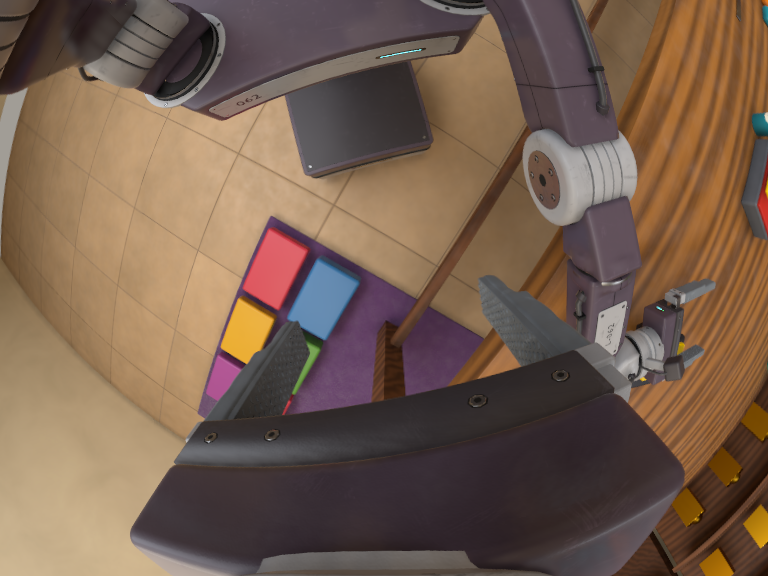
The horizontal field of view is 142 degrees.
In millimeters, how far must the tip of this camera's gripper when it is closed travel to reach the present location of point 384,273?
1004

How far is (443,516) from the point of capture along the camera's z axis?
1.51 inches

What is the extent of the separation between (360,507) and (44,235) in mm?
2522

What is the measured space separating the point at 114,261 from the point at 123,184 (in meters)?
0.407

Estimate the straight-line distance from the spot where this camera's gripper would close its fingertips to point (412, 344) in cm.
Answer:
109.5

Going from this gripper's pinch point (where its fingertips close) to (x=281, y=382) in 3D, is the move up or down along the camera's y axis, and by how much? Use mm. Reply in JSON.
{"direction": "down", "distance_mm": 28}

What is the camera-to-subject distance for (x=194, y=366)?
1.343 meters

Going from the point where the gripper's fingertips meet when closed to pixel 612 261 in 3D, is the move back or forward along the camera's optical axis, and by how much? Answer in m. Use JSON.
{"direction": "forward", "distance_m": 0.029}

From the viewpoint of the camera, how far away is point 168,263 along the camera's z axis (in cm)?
118.6

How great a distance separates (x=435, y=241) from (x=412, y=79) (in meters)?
0.590

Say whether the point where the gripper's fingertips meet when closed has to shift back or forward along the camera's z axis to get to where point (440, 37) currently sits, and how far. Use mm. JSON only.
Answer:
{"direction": "forward", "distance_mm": 97}

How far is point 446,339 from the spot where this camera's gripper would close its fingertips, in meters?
1.107

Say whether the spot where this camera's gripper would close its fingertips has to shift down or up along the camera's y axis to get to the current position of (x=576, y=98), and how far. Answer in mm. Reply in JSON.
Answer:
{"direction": "up", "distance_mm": 165}

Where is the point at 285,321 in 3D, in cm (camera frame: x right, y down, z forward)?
(-40.7, 13.8, 123.4)

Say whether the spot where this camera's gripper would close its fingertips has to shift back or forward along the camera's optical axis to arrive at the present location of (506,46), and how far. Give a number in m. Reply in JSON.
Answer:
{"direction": "forward", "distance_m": 0.020}

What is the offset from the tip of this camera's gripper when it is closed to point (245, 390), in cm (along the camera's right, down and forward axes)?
(-6.1, 2.5, -7.0)

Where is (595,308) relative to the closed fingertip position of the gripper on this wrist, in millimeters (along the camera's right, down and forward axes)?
(195, 1, 59)

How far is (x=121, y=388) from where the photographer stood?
4.704ft

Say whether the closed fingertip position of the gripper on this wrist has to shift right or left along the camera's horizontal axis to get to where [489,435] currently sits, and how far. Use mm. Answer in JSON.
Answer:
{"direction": "right", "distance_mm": 16}

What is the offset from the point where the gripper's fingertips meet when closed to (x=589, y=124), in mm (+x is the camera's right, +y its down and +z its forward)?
(160, -148, 0)
